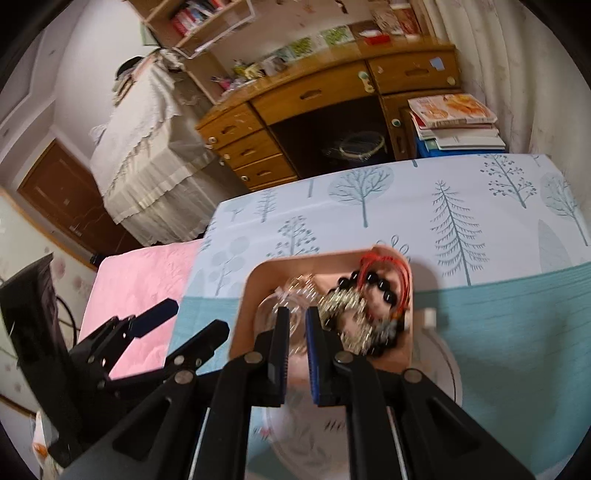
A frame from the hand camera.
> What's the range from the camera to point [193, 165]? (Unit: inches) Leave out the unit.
41.9
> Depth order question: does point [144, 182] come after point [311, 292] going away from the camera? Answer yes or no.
Yes.
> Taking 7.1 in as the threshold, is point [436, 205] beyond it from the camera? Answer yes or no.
Yes.
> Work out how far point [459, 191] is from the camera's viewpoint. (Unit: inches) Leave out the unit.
8.9
